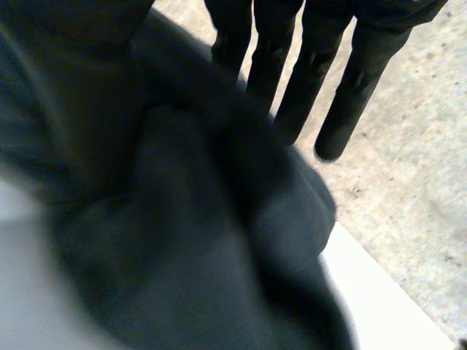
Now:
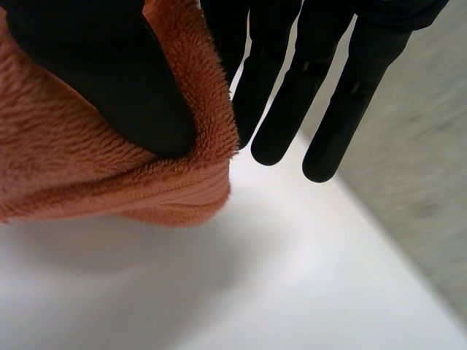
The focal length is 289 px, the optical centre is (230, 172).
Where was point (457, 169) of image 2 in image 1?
[373, 163]
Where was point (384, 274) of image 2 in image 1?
[339, 238]
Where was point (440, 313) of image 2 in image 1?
[369, 261]
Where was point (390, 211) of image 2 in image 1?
[332, 196]
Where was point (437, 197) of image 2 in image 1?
[362, 183]
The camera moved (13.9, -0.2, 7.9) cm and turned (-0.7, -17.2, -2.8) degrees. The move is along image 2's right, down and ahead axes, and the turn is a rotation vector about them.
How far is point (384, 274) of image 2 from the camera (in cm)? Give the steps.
Same point in image 1: (339, 238)
Lens distortion: small
Without the rotation = (339, 238) rotated by (0.7, 17.2, 2.8) degrees = (450, 255)
Shift in x = 450 − 384 = 66 px
Pixels from centre = 450 − 230 = 220 px
Depth = (focal length × move right − pixels from centre × move ahead) / shift = (289 × 13.9 − 220 × 7.9) / 66 = (4017.1 − 1738) / 66 = 2279.1 / 66 = 34.5 cm
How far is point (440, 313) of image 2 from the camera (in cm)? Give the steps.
Same point in image 1: (369, 261)
Lens distortion: small
Without the rotation = (369, 261) rotated by (0.7, 17.2, 2.8) degrees = (491, 287)
Shift in x = 491 − 440 = 51 px
Pixels from centre = 491 − 230 = 261 px
Depth = (focal length × move right − pixels from centre × move ahead) / shift = (289 × 13.9 − 261 × 7.9) / 51 = (4017.1 − 2061.9) / 51 = 1955.2 / 51 = 38.3 cm
